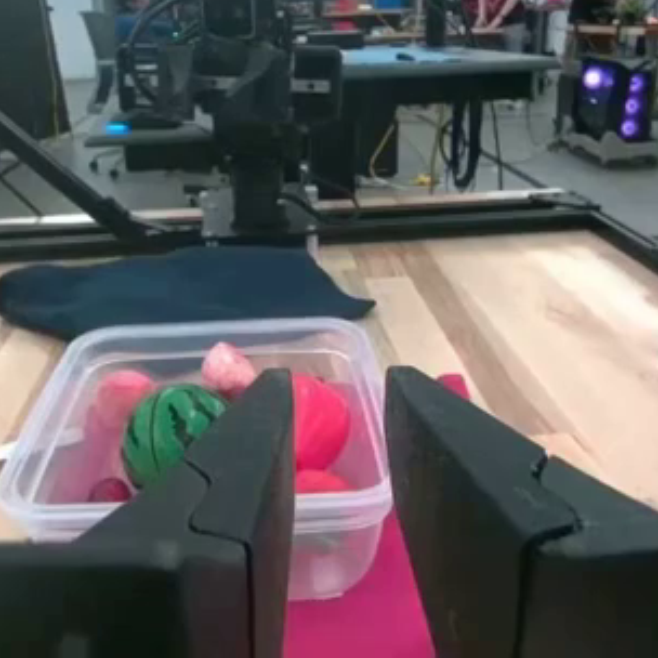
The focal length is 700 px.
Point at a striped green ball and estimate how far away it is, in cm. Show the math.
Position in the image: (176, 412)
Endpoints: (125, 471), (199, 386)
Size in pixels = sqrt((199 - 125)^2 + (471 - 386)^2) = 113 px
True size ≈ 5.5 cm
Depth = focal length * true size / size in pixels = 700 * 5.5 / 113 = 34.1 cm
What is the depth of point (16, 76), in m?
3.446
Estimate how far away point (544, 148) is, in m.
4.416
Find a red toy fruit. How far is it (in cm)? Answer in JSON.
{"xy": [321, 408], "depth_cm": 36.3}
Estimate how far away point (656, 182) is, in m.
3.724
